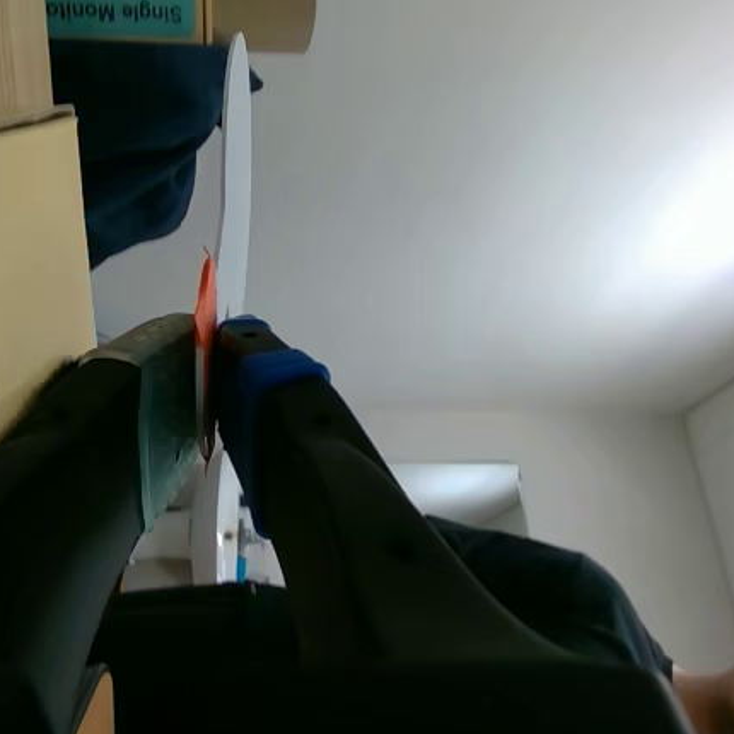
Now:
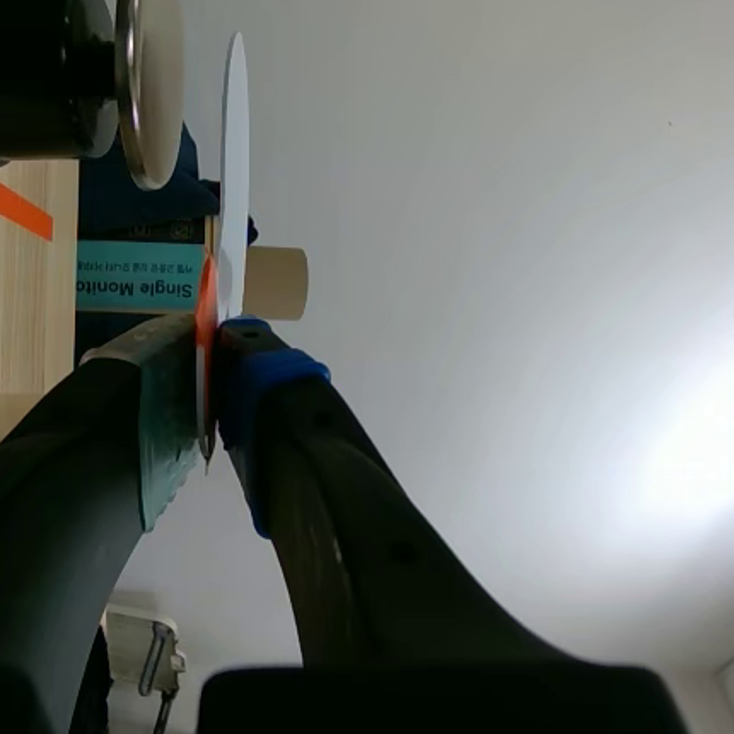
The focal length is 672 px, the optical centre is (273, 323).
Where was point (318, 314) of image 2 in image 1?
[325, 57]
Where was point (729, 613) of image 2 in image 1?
[707, 363]
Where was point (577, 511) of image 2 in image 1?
[579, 268]
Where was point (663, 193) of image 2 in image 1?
out of view
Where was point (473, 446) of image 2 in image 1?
[482, 203]
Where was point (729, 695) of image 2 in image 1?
[690, 431]
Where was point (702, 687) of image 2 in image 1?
[667, 425]
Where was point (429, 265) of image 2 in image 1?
out of view
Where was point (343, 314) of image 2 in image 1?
[353, 56]
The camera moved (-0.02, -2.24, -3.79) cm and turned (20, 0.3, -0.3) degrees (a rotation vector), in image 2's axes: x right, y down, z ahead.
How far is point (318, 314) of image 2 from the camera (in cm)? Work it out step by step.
Match in image 1: (325, 57)
Lens distortion: small
Without the rotation = (325, 57) rotated by (-20, -0.3, 0.3) degrees = (319, 305)
Shift in y = 305 - 314 = -9 px, too small to triangulate
Depth by eye ≈ 131.0 cm
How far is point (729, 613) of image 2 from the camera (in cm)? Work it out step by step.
Match in image 1: (707, 363)
Lens distortion: too large to triangulate
Depth by eye ≈ 207.9 cm
